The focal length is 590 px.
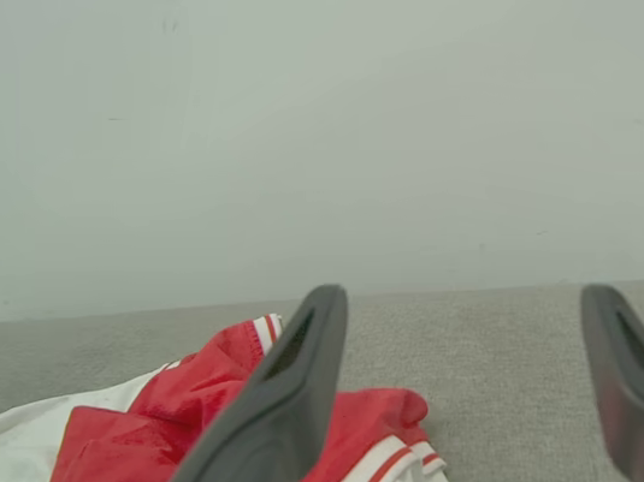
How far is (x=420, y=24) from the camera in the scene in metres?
0.60

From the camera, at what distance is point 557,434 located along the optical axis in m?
0.29

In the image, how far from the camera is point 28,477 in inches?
14.09

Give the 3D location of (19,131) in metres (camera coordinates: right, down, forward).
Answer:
(-0.360, -0.132, 0.807)

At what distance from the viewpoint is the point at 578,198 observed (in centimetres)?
60.9

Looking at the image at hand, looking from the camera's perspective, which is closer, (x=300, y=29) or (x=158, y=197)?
(x=300, y=29)

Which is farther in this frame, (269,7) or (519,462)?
(269,7)

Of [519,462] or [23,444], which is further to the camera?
[23,444]

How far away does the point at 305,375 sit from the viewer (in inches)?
3.48

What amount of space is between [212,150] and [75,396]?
1.201ft

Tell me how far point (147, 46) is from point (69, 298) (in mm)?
379

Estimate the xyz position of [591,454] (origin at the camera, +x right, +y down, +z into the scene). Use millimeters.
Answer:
(133, 108, 267)

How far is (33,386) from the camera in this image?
18.86 inches

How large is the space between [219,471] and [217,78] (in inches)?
26.19

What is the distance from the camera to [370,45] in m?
0.63

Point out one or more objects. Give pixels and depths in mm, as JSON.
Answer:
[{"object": "garment", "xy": [135, 468], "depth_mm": 257}]

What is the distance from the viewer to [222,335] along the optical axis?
36.7cm

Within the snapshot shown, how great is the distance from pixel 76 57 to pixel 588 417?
68.6cm
